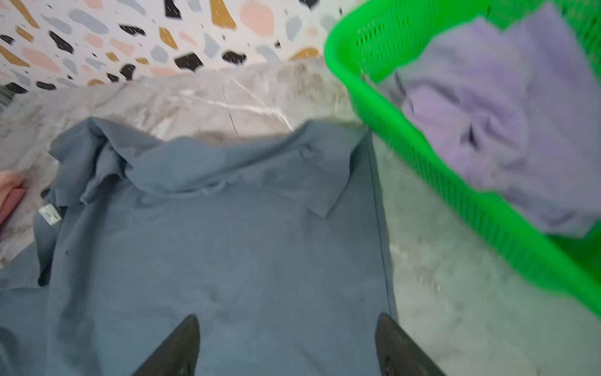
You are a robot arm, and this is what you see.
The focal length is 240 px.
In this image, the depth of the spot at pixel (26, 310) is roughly 31cm.
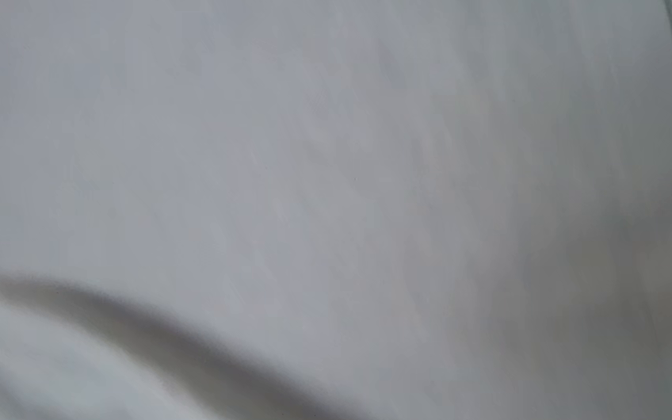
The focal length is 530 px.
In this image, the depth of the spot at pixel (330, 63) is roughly 19cm.
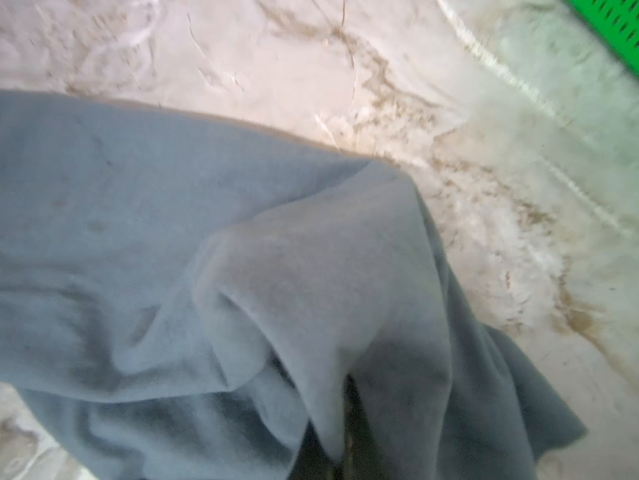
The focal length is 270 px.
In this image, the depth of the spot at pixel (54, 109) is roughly 21cm.
